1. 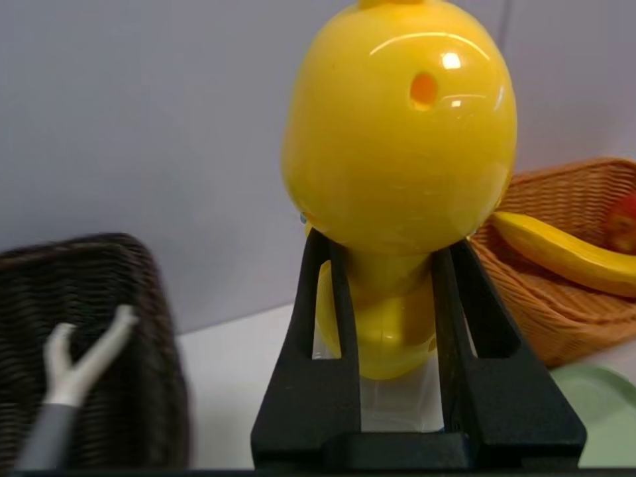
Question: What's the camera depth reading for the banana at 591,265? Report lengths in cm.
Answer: Looking through the camera, the banana at 591,265 is about 36.4 centimeters away.

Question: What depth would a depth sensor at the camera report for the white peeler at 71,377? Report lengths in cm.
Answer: The distance between the camera and the white peeler at 71,377 comes out to 24.7 centimeters.

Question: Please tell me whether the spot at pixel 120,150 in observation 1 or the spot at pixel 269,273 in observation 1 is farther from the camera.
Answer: Between the spot at pixel 120,150 in observation 1 and the spot at pixel 269,273 in observation 1, the object deeper in the scene is the spot at pixel 269,273 in observation 1.

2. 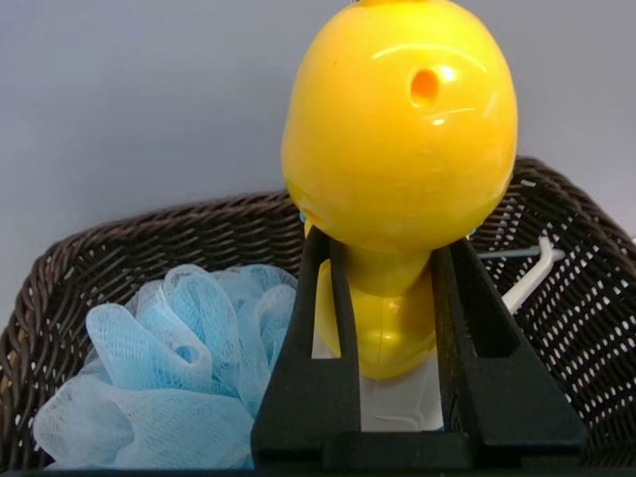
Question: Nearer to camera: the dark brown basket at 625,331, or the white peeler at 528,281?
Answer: Comparing the dark brown basket at 625,331 with the white peeler at 528,281, the nearer to the camera is the dark brown basket.

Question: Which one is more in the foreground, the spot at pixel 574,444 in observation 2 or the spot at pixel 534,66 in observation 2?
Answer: Out of the spot at pixel 574,444 in observation 2 and the spot at pixel 534,66 in observation 2, closest to the camera is the spot at pixel 574,444 in observation 2.

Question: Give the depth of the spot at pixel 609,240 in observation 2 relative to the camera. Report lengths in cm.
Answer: The estimated depth of the spot at pixel 609,240 in observation 2 from the camera is 20.3 centimeters.

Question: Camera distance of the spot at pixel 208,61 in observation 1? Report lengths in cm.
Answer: The range from the camera to the spot at pixel 208,61 in observation 1 is 26.2 centimeters.

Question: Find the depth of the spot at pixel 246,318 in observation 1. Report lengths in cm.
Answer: The spot at pixel 246,318 in observation 1 has a depth from the camera of 37.6 centimeters.

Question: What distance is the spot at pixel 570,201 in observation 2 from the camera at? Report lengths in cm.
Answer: Along the camera's viewing axis, the spot at pixel 570,201 in observation 2 is 22.4 centimeters out.

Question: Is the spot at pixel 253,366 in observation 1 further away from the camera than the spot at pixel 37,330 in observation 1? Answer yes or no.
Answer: yes

